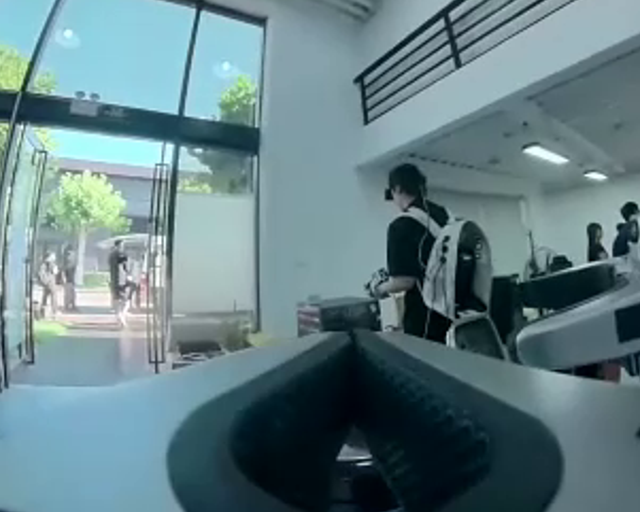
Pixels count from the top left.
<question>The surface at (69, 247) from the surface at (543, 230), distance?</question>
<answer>approx 29.2 feet</answer>
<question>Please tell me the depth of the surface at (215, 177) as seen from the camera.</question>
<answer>Roughly 12.4 feet.</answer>
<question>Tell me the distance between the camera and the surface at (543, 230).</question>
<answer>Depth: 22.0 feet.</answer>
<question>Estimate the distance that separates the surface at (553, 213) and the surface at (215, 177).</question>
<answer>Somewhere around 24.0 feet.</answer>
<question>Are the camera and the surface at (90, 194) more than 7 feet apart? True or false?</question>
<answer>True</answer>
